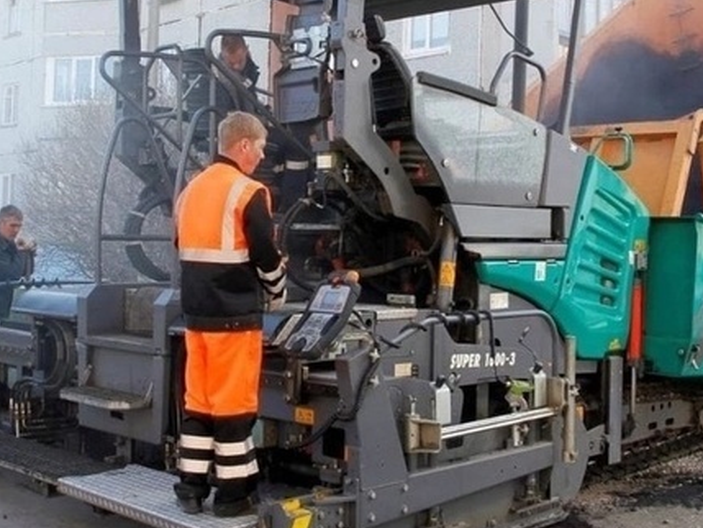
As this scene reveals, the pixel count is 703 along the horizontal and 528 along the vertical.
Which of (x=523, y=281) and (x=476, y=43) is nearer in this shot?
(x=523, y=281)

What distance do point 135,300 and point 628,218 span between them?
2.54 m

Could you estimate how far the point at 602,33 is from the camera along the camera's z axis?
794 centimetres

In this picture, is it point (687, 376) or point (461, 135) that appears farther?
point (687, 376)

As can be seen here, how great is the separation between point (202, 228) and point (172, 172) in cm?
112

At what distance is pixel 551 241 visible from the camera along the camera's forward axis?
16.2 feet

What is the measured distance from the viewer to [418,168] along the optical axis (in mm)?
4393

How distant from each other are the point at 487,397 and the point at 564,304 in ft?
2.22

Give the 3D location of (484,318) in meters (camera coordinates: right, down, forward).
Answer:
(0.55, 0.23, 4.46)

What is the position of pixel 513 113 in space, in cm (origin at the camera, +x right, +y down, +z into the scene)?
(72, -66, 476)

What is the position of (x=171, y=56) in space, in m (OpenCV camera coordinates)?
(-0.78, -0.90, 4.65)

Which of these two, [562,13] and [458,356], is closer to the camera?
[458,356]

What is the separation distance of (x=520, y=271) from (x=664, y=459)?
2587mm

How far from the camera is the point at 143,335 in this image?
4.76 metres

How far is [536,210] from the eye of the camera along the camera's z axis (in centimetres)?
484

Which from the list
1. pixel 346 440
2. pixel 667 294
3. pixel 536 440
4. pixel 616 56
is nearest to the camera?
pixel 346 440

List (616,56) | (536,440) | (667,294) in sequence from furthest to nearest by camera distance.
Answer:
1. (616,56)
2. (667,294)
3. (536,440)

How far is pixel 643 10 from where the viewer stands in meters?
7.99

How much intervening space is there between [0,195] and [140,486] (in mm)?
19189

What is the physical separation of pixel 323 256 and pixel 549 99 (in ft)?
8.08

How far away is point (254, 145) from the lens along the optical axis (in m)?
3.98

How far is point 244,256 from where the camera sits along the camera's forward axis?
3.89 meters

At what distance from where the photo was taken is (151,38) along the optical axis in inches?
364
